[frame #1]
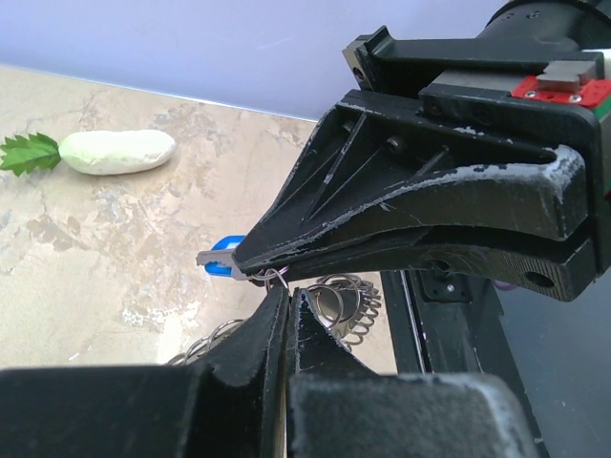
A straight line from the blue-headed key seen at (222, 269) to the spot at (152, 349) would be 239 mm long.
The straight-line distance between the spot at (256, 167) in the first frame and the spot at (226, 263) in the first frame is 394 mm.
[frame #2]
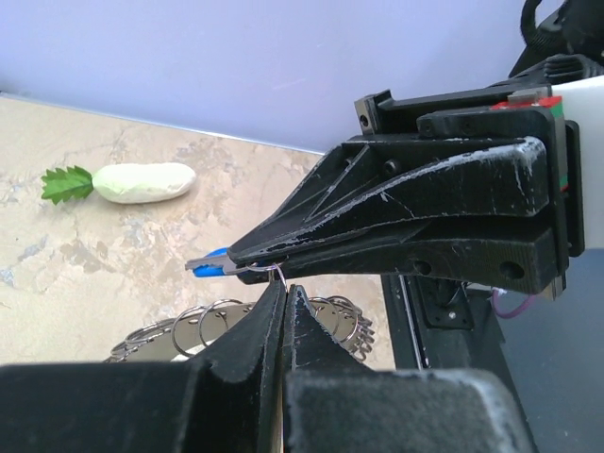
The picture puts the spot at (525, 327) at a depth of 517 mm.
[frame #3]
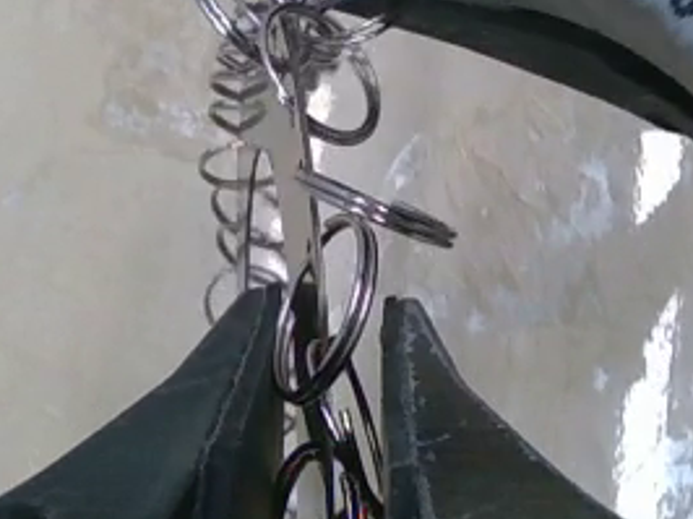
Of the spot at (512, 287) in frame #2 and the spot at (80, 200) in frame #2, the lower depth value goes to the spot at (512, 287) in frame #2.
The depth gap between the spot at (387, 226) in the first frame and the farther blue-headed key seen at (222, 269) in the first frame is 51 mm.
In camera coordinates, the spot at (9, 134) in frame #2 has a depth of 541 mm.
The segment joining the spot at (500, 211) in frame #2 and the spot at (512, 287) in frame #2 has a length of 29 mm.
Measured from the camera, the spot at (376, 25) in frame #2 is 572 mm away.
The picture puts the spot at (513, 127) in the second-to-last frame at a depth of 112 mm.
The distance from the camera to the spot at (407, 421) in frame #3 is 99 mm.
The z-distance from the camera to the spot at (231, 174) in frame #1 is 525 mm.
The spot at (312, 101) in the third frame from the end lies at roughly 677 mm from the camera.
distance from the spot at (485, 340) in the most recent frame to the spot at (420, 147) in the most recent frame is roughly 86 mm
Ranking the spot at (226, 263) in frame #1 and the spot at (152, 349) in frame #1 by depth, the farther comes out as the spot at (152, 349) in frame #1.
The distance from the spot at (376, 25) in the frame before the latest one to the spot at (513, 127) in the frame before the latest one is 544 mm.
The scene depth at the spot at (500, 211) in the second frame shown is 115 mm.
